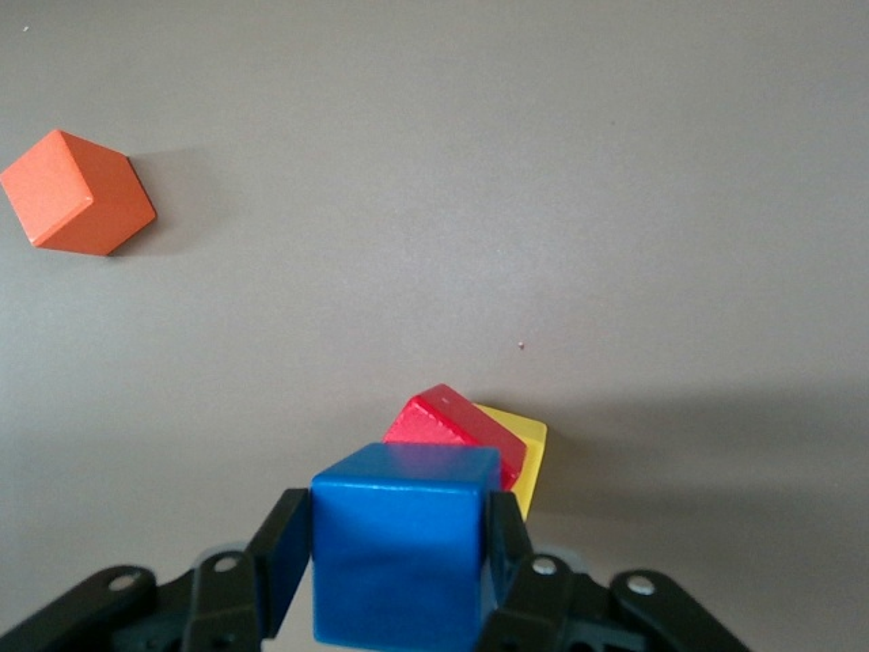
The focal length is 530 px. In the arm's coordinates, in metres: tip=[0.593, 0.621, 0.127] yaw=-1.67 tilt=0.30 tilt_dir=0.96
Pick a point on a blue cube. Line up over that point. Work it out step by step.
Blue cube: at (403, 557)
Where the gripper would land: (403, 519)
Offset right in the picture ~ 0.008 m
Offset up in the picture ~ -0.002 m
Picture right, in the arm's axes = (cos(yaw), sin(yaw)) = (cos(-1.67), sin(-1.67)) = (-0.099, -0.995)
Picture up, in the arm's axes = (-sin(yaw), cos(yaw)) = (0.995, -0.099)
Move = offset right * picture right + offset up * picture up = 0.008 * (-0.099, -0.995) + (-0.002) * (0.995, -0.099) = (-0.003, -0.008) m
Goal = tip + move = (0.593, 0.621) + (-0.003, -0.008) = (0.590, 0.613) m
Distance to move = sqrt((-0.003)**2 + (-0.008)**2) = 0.009 m
Lined up to begin with (within 0.02 m)? 0.009 < 0.02, so yes
